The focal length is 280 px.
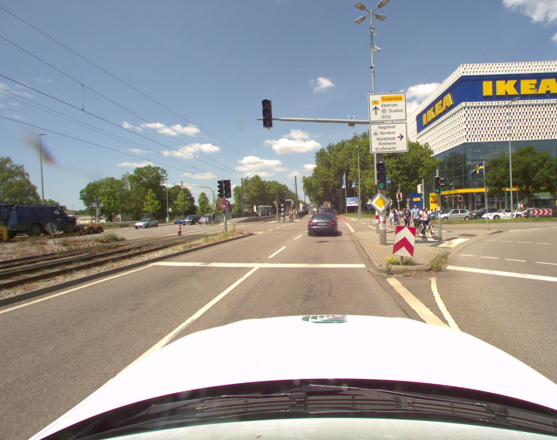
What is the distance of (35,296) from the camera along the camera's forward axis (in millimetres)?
5859

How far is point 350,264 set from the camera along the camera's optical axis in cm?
765

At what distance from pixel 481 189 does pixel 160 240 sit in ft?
206

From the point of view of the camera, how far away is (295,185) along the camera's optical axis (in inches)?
2371

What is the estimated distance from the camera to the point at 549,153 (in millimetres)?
37078

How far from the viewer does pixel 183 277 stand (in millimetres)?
6978

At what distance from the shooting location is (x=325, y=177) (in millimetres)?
70592

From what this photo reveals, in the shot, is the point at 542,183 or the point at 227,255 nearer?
the point at 227,255

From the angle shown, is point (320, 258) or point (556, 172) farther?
point (556, 172)

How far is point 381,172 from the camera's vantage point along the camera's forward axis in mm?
48854

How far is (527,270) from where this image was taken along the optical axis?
20.1 ft

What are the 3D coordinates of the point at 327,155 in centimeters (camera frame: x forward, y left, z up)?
(7599, -1414, 1777)

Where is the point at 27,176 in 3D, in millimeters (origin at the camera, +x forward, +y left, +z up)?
(66470, 51205, 9043)

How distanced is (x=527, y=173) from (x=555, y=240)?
3446 centimetres

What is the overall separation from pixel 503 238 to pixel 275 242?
40.0 feet

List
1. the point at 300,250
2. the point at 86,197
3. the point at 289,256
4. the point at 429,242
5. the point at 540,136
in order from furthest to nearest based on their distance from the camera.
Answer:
the point at 86,197
the point at 540,136
the point at 429,242
the point at 300,250
the point at 289,256

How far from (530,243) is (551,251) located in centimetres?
297

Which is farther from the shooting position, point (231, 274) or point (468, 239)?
point (468, 239)

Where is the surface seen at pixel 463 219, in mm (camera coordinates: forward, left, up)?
(26181, -19240, 29)

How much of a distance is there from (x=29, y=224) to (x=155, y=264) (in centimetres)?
2726

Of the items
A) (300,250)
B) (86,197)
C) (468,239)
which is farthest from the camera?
(86,197)

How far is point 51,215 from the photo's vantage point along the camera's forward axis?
102 ft

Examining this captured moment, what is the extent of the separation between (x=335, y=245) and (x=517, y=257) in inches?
258
